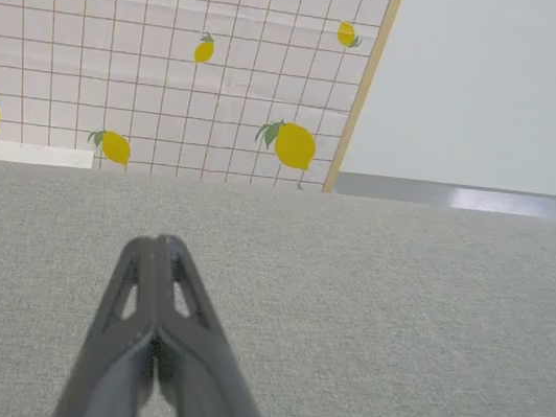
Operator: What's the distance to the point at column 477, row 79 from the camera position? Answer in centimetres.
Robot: 124.7cm.
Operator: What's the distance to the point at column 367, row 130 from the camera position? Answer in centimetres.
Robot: 124.4cm.
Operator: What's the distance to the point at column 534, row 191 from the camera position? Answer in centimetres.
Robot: 145.6cm.
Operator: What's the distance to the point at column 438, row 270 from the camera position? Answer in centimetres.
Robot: 41.1cm.
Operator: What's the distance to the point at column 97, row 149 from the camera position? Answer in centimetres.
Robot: 91.7cm.
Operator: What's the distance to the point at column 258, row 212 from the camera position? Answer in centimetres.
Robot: 42.5cm.
